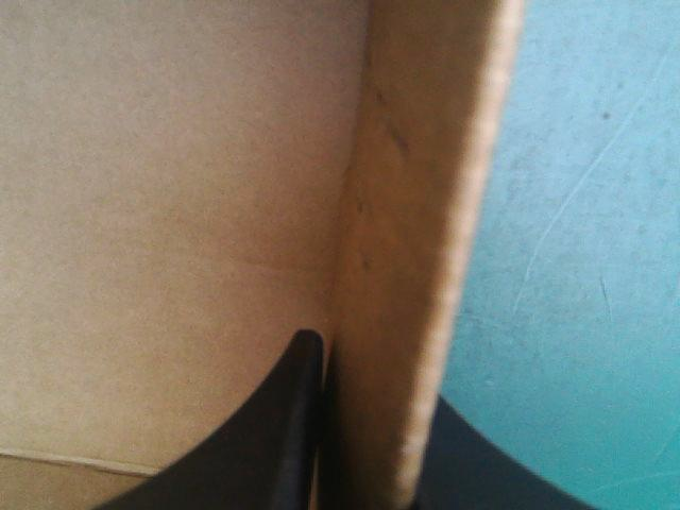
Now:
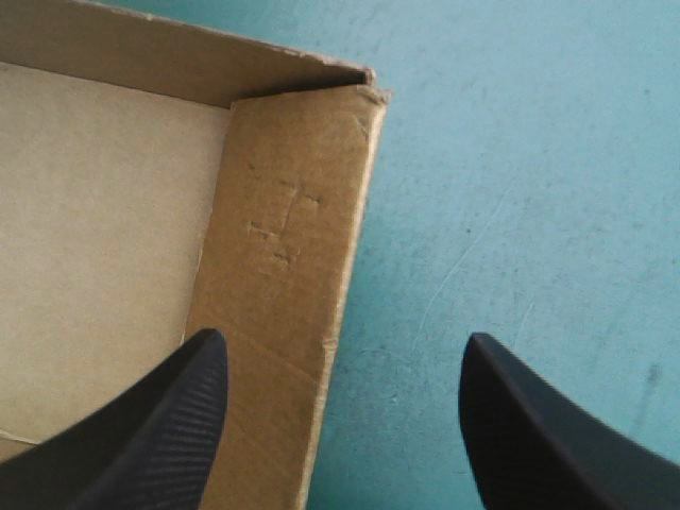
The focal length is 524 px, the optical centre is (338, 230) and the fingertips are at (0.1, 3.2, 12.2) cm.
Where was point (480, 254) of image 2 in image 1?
[626, 153]
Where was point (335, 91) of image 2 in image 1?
out of view
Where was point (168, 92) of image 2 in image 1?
out of view
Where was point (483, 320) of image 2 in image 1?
[629, 258]
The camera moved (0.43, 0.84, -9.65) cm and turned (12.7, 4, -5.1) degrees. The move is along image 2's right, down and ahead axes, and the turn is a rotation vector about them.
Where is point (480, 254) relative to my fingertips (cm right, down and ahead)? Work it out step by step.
Same point in image 1: (626, 153)
Lens distortion: small
Corrected for the turn = (626, 153) rotated by (-12.7, -4, 5.1) degrees = (580, 294)
Shift in x = 580 - 480 = 100 px
Pixels from centre = 580 - 338 = 242 px
Depth = (focal length * move right - pixels from centre * move ahead) / shift = (524 * 0.43 - 242 * (-9.65)) / 100 = (225.32 - (-2335.3)) / 100 = 2560.62 / 100 = 25.6 cm
Right of the camera = (x - centre x) * depth / focal length = (480 - 338) * 25.6 / 524 = 6.9 cm
Down from the camera = (y - centre y) * depth / focal length = (254 - 230) * 25.6 / 524 = 1.2 cm
From the fingertips = (right, down, depth) - fingertips = (6.9, 1.2, 25.6) - (0.1, 3.2, 12.2) = (6.8, -2.0, 13.4) cm
Between the fingers? no
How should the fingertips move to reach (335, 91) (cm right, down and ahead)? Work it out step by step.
Same point in image 1: out of view, so can't triangulate
Depth ~ 16.9 cm
Right of the camera = (x - centre x) * depth / focal length = (335 - 338) * 16.9 / 524 = -0.1 cm
Down from the camera = (y - centre y) * depth / focal length = (91 - 230) * 16.9 / 524 = -4.5 cm
From the fingertips = (right, down, depth) - fingertips = (-0.1, -4.5, 16.9) - (0.1, 3.2, 12.2) = (-0.2, -7.7, 4.7) cm
Between the fingers? no
